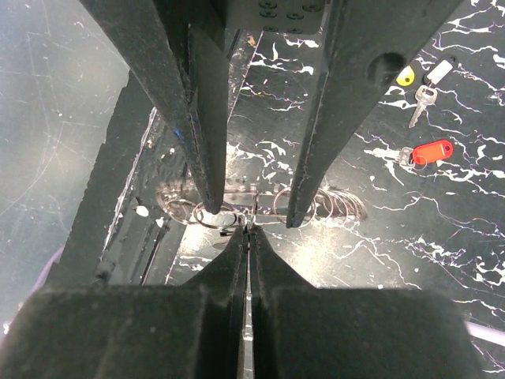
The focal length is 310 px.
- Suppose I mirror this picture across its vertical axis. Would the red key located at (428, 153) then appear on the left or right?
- Left.
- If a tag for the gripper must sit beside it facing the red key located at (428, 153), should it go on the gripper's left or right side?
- Right.
